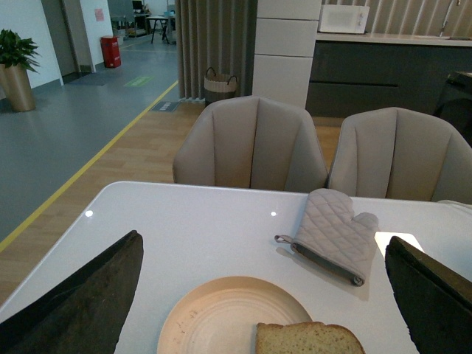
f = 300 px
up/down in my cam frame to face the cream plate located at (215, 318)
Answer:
Down
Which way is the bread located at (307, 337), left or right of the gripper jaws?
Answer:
Right
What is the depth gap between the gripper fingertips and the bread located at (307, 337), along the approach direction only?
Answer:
15.3 centimeters
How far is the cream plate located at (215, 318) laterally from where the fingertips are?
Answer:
Left 3.9 centimeters
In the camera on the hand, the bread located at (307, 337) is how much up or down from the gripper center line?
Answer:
Down 30.2 centimeters
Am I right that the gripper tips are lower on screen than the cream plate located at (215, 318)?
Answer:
No
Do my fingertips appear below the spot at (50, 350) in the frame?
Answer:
No
